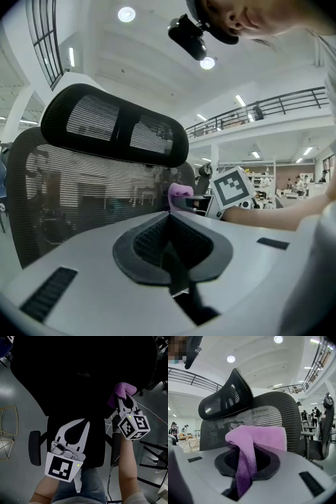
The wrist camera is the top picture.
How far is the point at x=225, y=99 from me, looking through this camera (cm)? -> It's about 415.6 cm away.
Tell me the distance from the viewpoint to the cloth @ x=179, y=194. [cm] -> Roughly 25.5 cm.
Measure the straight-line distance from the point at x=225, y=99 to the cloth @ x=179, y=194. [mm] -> About 6253 mm.
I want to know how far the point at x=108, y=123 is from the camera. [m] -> Looks like 0.195 m.
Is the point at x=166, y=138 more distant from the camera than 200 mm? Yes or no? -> yes
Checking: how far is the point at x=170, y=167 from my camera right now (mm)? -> Somewhere near 298 mm.
